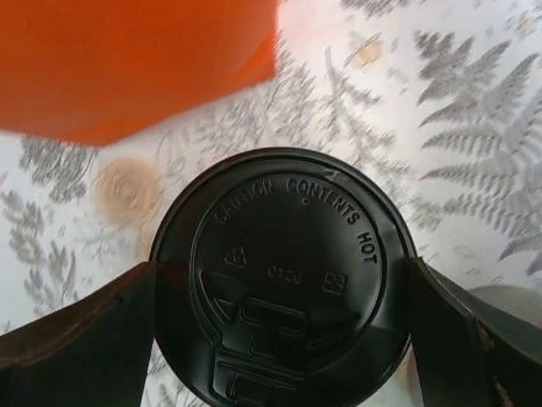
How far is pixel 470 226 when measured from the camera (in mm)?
280

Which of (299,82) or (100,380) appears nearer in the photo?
(100,380)

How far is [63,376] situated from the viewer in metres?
0.083

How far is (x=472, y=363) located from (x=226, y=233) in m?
0.081

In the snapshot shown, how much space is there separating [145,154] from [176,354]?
16.5 cm

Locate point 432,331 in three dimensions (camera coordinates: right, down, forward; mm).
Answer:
(41, 32, 119)

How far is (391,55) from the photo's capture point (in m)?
0.277

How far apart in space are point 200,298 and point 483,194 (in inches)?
7.79

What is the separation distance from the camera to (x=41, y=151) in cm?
29.3

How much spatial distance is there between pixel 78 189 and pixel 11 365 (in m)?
0.236

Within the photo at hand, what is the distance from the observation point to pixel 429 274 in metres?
0.129

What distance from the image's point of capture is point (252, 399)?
147mm

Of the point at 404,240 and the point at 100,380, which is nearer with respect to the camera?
the point at 100,380

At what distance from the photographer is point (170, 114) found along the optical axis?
26.4cm

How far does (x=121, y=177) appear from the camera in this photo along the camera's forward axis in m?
0.291

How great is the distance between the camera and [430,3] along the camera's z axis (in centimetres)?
27.3

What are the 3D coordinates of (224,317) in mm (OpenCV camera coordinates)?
(-14, 35, 148)

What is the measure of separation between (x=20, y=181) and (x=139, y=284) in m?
0.209

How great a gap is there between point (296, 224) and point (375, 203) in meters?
0.026

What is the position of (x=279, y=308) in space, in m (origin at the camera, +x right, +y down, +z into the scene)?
(0.003, 0.032, 0.147)

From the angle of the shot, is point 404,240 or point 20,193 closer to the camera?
point 404,240

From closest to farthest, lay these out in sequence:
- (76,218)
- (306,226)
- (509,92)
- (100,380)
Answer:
1. (100,380)
2. (306,226)
3. (509,92)
4. (76,218)

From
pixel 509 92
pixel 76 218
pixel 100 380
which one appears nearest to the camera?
pixel 100 380
